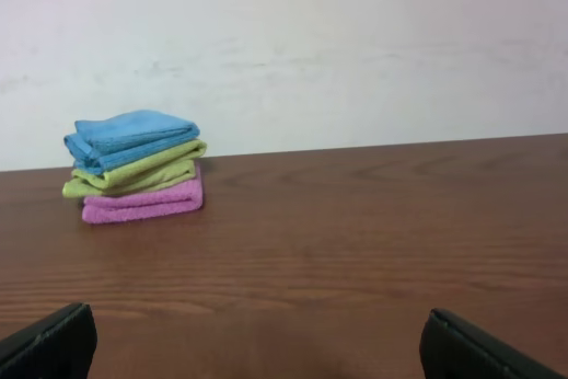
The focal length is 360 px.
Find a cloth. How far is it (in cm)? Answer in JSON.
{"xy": [113, 141], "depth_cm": 42.9}
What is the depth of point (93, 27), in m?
0.58
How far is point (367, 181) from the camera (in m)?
0.52
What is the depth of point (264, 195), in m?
0.50
